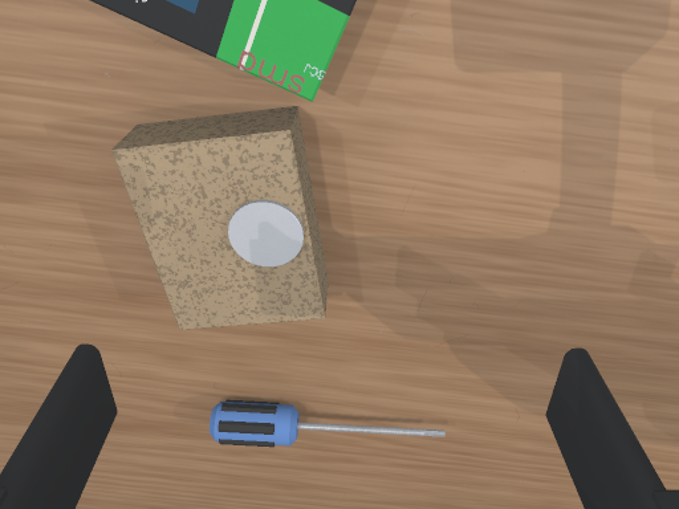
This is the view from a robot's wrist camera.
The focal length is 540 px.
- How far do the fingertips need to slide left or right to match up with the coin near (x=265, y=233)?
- Should be 0.023 m left.
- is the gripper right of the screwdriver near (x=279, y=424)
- yes
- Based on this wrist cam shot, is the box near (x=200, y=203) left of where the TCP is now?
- yes
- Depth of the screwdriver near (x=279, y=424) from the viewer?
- The camera is 0.248 m from the screwdriver near (x=279, y=424).
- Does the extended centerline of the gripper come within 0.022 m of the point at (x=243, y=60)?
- no
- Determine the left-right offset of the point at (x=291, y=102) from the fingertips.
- 0.015 m left.
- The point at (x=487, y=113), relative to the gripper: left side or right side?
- It's right for the point at (x=487, y=113).
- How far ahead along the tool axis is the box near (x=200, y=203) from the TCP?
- Around 0.082 m to go.
